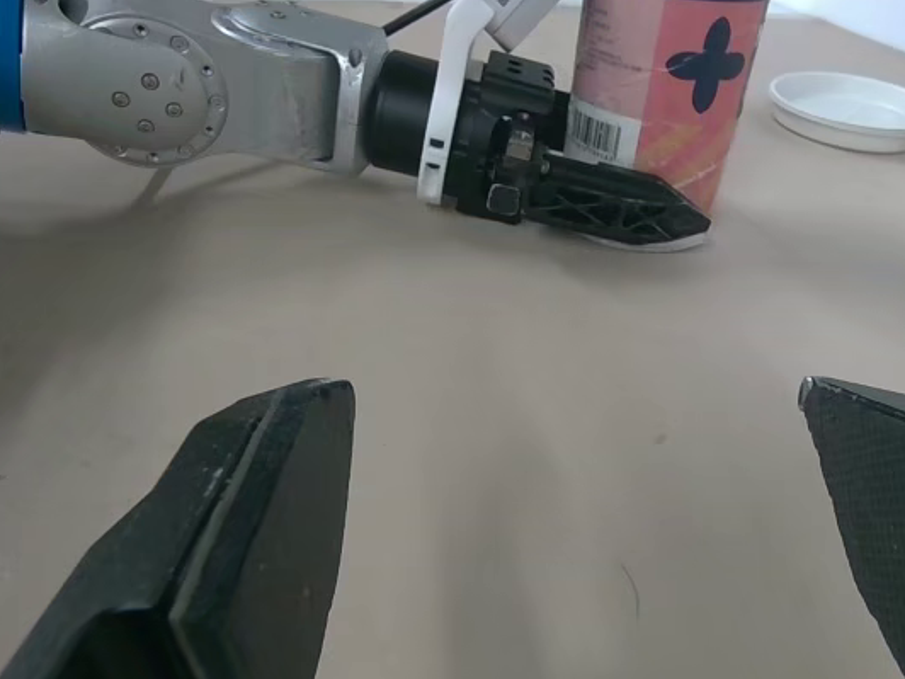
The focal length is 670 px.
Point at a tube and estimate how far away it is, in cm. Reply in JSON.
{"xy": [676, 46], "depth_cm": 22.7}
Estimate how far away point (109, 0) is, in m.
0.222
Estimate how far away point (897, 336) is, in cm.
24.5
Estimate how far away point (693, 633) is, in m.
0.141
